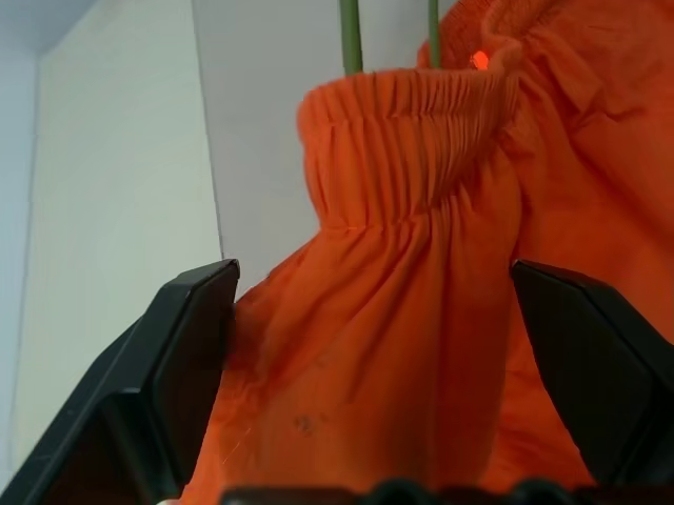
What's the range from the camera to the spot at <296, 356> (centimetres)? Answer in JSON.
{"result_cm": 8.8}

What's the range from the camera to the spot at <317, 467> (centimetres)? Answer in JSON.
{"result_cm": 7.8}

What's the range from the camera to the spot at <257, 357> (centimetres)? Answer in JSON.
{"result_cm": 9.0}

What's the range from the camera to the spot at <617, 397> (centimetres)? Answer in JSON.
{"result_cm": 6.8}

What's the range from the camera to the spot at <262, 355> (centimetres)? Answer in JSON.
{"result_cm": 9.0}

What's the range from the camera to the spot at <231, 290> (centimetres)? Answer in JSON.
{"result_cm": 9.3}

